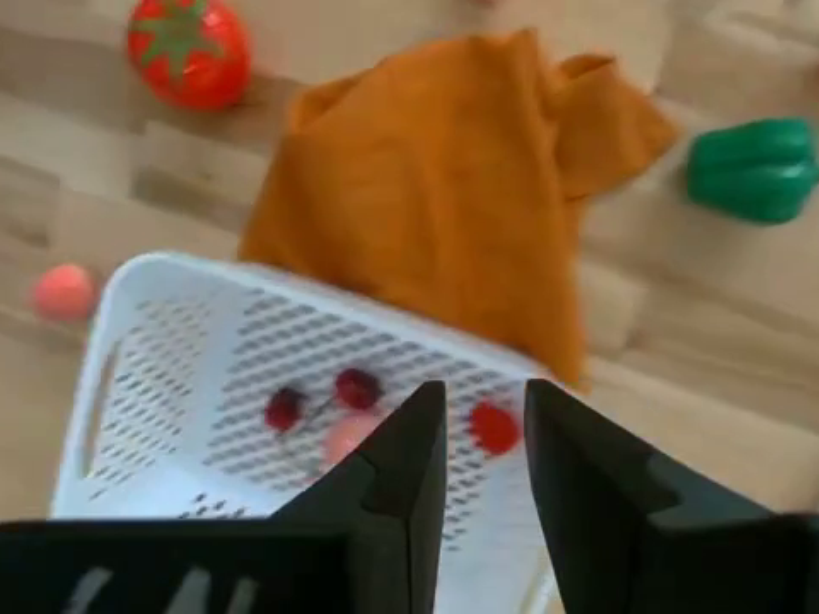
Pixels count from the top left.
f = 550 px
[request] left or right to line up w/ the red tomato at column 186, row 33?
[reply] Left
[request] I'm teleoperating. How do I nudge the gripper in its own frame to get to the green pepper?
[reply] Right by 12.4 centimeters, up by 2.8 centimeters, forward by 14.3 centimeters
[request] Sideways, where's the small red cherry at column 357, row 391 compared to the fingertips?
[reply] Left by 5.1 centimeters
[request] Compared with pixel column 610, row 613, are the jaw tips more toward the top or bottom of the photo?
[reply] Top
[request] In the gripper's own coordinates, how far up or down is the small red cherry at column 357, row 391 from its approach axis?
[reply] Down by 8.0 centimeters
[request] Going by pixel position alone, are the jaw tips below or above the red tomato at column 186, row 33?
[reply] Below
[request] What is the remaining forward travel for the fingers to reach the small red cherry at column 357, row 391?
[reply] 14.6 centimeters
